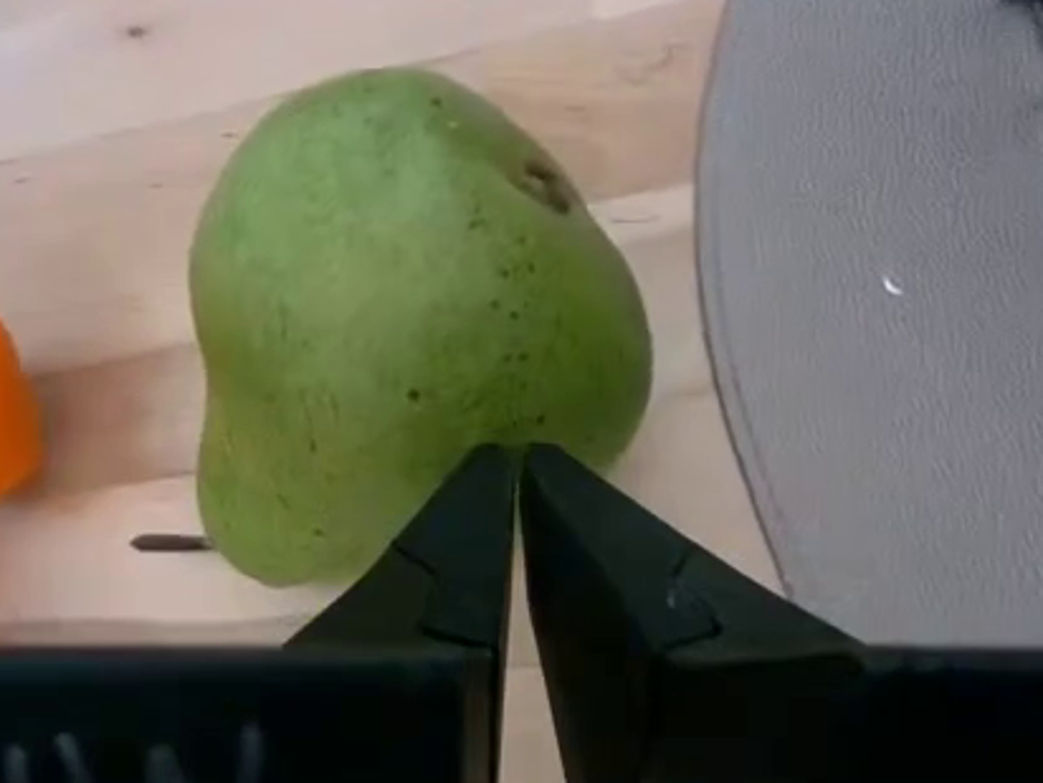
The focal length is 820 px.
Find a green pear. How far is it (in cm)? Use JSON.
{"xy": [411, 302], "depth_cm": 11.6}
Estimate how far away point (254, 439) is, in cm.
13.4
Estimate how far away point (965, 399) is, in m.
0.162
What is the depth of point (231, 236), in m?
0.130
